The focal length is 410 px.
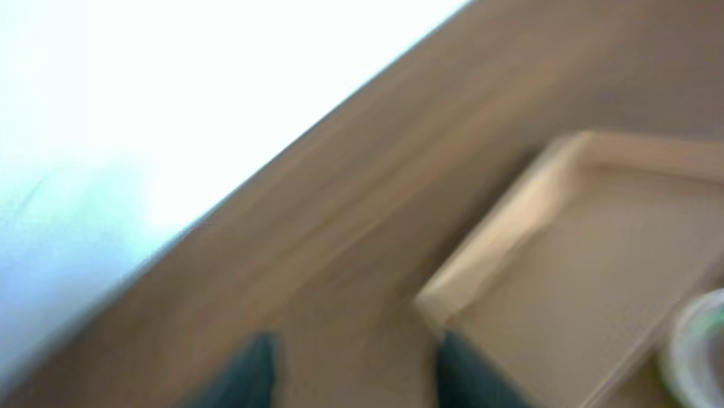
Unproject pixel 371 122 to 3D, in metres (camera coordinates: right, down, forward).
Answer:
(0.011, -0.090, 0.449)

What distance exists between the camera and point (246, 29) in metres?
0.34

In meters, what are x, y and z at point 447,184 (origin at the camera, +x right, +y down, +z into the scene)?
(0.085, -0.020, 0.401)

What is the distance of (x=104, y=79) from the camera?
12.02 inches

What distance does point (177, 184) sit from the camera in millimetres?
429

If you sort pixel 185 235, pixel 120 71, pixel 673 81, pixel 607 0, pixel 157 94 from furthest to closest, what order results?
pixel 185 235 > pixel 607 0 > pixel 673 81 > pixel 157 94 > pixel 120 71

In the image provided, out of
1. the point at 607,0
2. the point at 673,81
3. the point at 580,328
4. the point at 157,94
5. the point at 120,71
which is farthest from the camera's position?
the point at 607,0

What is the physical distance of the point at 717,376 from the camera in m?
0.29

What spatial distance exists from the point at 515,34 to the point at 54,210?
486mm

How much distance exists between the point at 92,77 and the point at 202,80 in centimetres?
8.2

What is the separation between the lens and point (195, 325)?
44.2cm

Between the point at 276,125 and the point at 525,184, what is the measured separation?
0.26 metres

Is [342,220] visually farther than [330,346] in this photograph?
Yes

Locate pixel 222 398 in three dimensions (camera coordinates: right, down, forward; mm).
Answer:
(-22, 30, 63)

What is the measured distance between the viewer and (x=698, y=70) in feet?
1.18

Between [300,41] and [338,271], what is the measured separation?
0.22 metres

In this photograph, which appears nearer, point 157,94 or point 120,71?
point 120,71

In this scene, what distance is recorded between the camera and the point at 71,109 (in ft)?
1.01

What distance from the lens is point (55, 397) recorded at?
0.47 metres

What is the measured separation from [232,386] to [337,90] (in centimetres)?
41.6

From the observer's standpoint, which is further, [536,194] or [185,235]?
[185,235]

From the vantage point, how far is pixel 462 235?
38.2 cm

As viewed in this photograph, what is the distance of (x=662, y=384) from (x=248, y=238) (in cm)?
39.7
